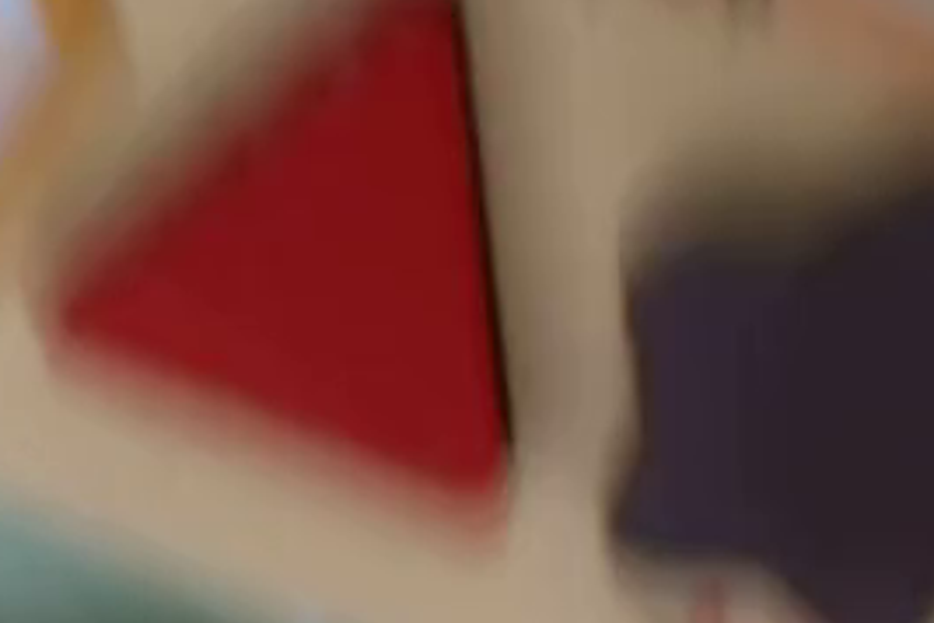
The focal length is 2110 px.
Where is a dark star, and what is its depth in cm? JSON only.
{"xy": [841, 418], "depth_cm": 16.0}
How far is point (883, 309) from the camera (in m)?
0.16
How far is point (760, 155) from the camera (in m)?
0.16
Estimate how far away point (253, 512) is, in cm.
17.4
